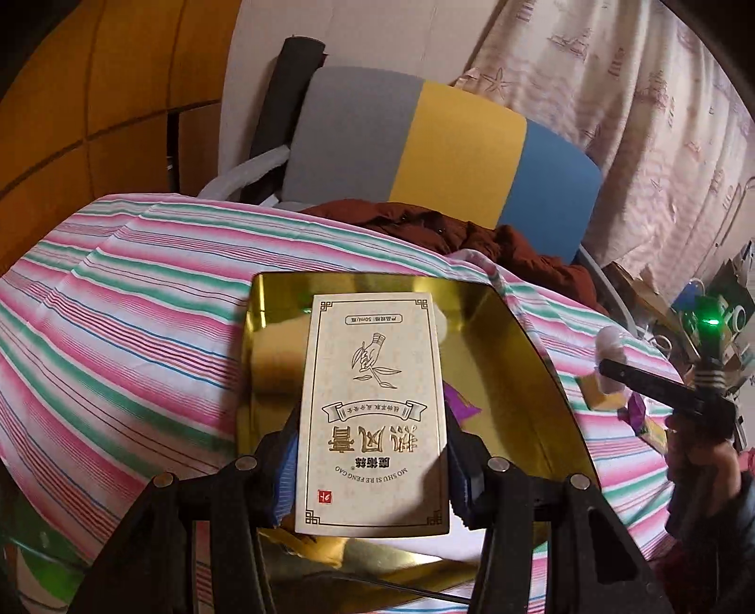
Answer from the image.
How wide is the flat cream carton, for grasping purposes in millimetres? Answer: 51
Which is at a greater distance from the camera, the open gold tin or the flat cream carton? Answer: open gold tin
